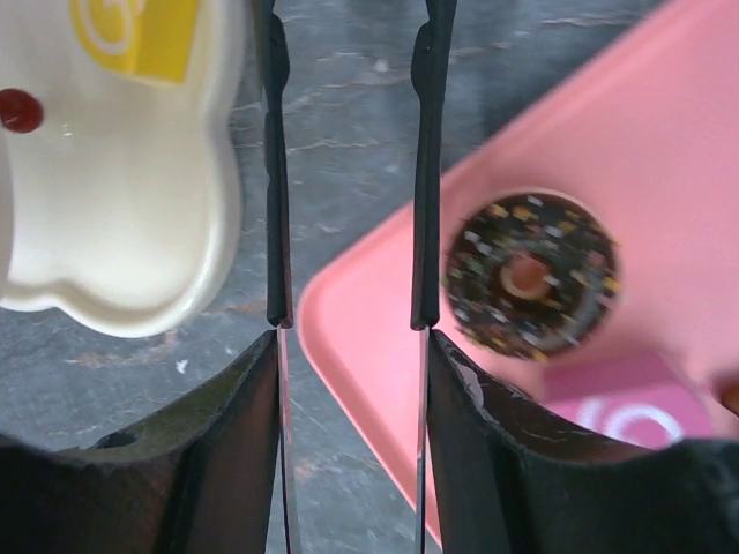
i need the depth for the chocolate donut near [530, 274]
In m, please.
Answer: 0.192 meters
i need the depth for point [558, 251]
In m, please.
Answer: 0.181 meters
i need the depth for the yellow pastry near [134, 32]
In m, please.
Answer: 0.219 meters
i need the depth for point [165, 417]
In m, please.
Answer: 0.086 meters
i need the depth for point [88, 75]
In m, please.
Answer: 0.268 meters
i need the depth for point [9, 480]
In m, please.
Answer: 0.036 meters
